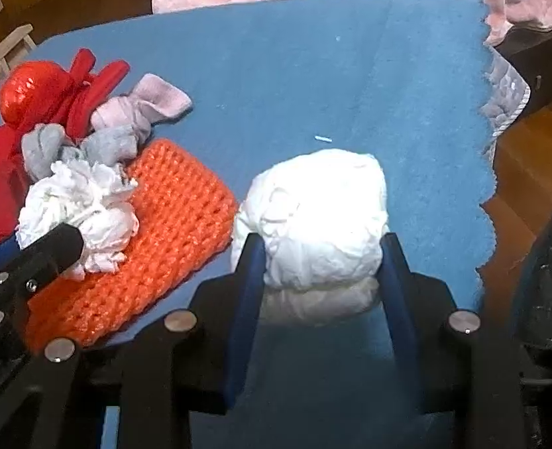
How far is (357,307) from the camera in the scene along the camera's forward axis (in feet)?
0.371

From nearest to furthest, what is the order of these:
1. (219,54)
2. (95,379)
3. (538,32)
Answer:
1. (95,379)
2. (219,54)
3. (538,32)

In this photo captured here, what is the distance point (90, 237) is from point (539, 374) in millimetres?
185

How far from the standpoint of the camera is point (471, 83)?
237 mm

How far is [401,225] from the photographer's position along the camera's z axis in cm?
19.4

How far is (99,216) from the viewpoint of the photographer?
0.609 ft

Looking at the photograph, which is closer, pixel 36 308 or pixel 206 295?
pixel 206 295

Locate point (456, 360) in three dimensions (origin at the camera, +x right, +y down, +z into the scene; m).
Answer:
(0.034, 0.028, 0.072)

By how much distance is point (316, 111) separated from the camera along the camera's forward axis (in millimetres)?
254

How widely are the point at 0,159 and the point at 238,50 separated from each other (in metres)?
0.217

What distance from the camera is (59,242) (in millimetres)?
159

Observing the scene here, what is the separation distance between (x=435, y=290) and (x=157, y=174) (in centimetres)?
18.5

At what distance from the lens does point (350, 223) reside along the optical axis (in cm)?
11.0

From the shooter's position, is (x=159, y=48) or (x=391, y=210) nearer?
(x=391, y=210)

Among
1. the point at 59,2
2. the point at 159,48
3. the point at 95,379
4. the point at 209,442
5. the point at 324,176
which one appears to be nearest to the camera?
the point at 95,379

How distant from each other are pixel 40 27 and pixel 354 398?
9.755 feet

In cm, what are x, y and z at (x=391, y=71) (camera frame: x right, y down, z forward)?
(8.0, -10.4, 25.9)

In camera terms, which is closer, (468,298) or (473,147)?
(468,298)

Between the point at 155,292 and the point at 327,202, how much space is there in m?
0.115

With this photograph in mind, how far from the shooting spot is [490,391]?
0.058 meters

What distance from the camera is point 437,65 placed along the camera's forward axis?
253mm

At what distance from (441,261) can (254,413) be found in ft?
0.356

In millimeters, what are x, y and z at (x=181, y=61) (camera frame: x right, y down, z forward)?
(-88, -143, 339)
